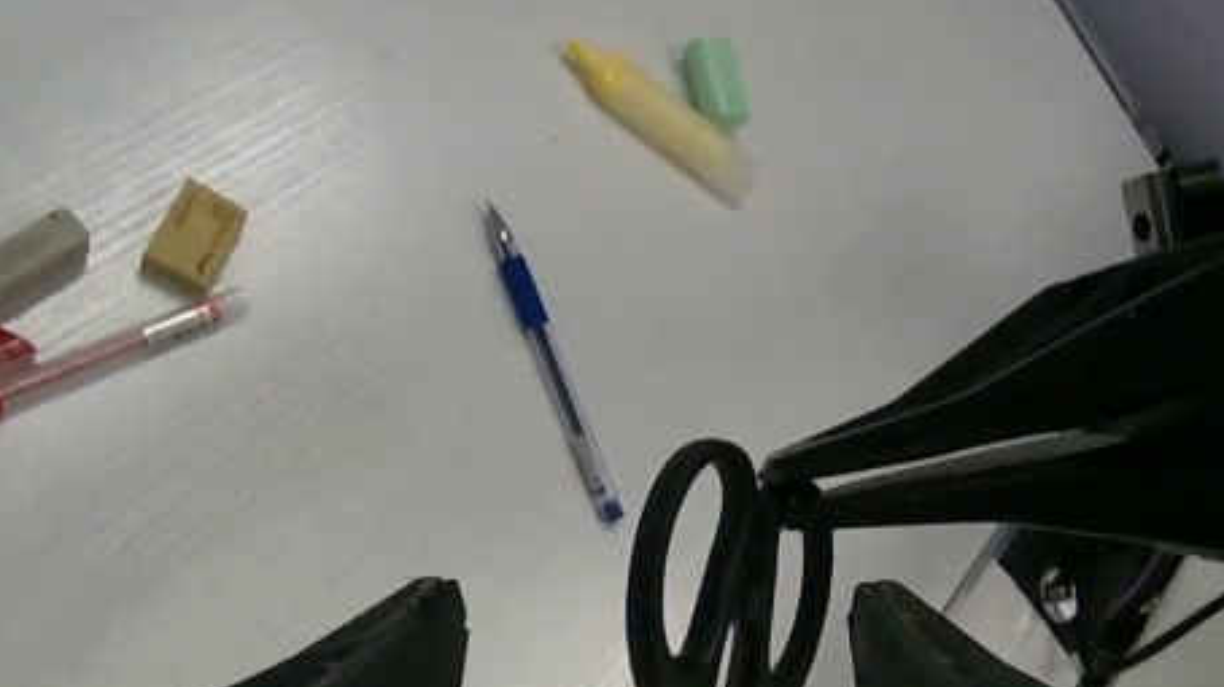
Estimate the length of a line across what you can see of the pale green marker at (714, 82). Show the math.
Actual span ≈ 4.4 cm
Opposite edges: (704, 35), (725, 130)
Apparent span = √((725 − 704)² + (130 − 35)²) = 97 px
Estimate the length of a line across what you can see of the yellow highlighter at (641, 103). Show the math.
Actual span ≈ 10.3 cm
Opposite edges: (566, 46), (750, 186)
Apparent span = √((750 − 566)² + (186 − 46)²) = 231 px
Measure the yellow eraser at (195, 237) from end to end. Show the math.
Actual span ≈ 3.5 cm
Opposite edges: (173, 282), (218, 193)
Apparent span = √((218 − 173)² + (282 − 193)²) = 100 px
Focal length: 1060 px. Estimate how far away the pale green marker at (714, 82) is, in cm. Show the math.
Depth = focal length × actual span / apparent span = 1060 × 4.4 / 97 = 48.1 cm
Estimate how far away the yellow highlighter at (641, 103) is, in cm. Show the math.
Depth = focal length × actual span / apparent span = 1060 × 10.3 / 231 = 47.3 cm
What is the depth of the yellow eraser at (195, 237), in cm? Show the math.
Depth = focal length × actual span / apparent span = 1060 × 3.5 / 100 = 37.1 cm
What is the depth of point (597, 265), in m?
0.45
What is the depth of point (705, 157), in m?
0.48
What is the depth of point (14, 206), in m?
0.33
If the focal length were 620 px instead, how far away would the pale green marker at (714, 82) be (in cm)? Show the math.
Depth = focal length × actual span / apparent span = 620 × 4.4 / 97 = 28.1 cm
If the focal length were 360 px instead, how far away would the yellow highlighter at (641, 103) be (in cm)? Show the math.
Depth = focal length × actual span / apparent span = 360 × 10.3 / 231 = 16.1 cm
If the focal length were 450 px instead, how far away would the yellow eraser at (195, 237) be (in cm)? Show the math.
Depth = focal length × actual span / apparent span = 450 × 3.5 / 100 = 15.8 cm
